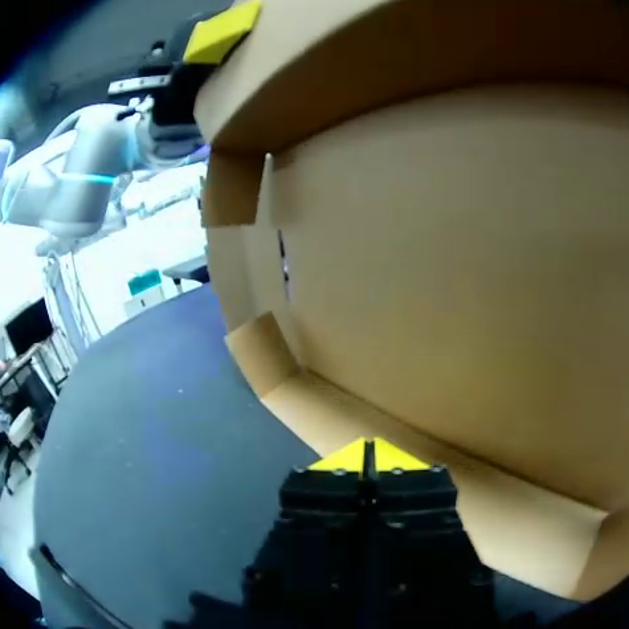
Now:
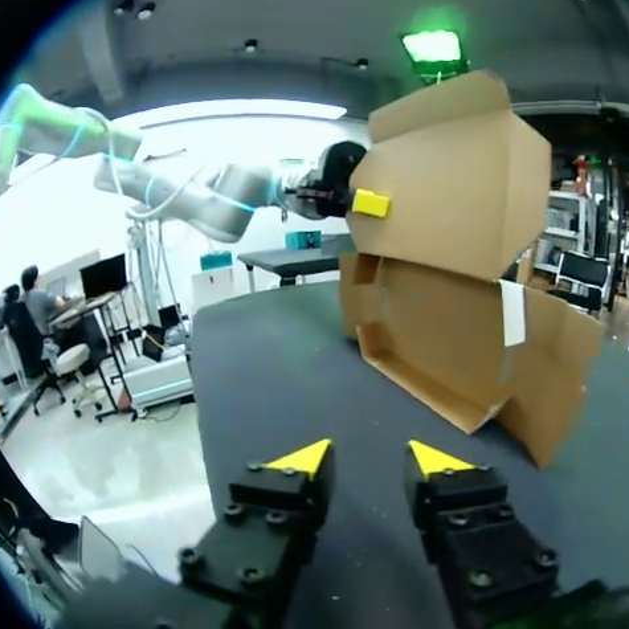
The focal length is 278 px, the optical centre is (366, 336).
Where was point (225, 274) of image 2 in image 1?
[156, 294]
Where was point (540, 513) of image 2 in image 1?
out of view
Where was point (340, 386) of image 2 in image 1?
[206, 492]
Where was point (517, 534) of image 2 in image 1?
on the gripper
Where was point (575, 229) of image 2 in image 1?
hidden
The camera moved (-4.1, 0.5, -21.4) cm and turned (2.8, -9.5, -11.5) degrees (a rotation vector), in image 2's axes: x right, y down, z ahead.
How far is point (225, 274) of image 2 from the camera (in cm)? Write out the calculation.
Same point in image 1: (156, 294)
Lens distortion: too large to triangulate
Estimated depth: about 252.1 cm
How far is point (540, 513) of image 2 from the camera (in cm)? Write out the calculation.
Same point in image 1: out of view, so can't triangulate
Estimated depth: about 14.5 cm
